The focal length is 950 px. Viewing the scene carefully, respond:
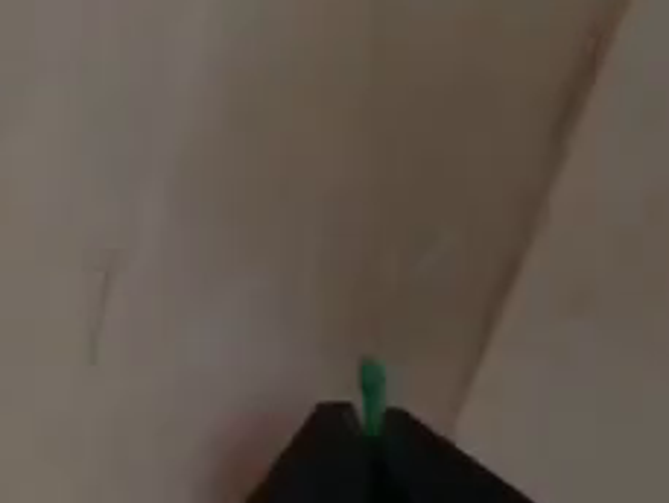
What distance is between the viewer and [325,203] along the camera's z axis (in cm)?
12.8

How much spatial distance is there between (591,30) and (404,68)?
0.076ft

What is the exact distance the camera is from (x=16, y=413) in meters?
0.140

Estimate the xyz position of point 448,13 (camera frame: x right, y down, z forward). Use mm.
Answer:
(14, -29, 120)

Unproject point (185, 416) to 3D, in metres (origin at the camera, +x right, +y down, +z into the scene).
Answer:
(-0.022, 0.025, 0.139)

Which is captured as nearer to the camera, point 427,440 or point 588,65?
point 427,440

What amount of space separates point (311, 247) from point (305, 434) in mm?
39

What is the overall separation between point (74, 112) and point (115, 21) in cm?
1.3

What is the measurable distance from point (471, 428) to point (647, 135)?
0.154 feet

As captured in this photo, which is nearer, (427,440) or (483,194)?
(427,440)

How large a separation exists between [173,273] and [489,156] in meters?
0.046

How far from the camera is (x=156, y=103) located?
125mm

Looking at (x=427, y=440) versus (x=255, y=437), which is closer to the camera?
(x=427, y=440)

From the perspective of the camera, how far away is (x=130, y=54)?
0.123 meters

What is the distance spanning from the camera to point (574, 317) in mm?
131

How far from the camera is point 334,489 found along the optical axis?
0.267 ft

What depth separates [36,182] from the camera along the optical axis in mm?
129

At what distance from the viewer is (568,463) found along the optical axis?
13.8 centimetres

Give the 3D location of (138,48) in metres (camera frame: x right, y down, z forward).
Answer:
(-0.026, -0.026, 0.123)

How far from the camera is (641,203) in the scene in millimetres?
126

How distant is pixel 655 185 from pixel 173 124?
0.063m
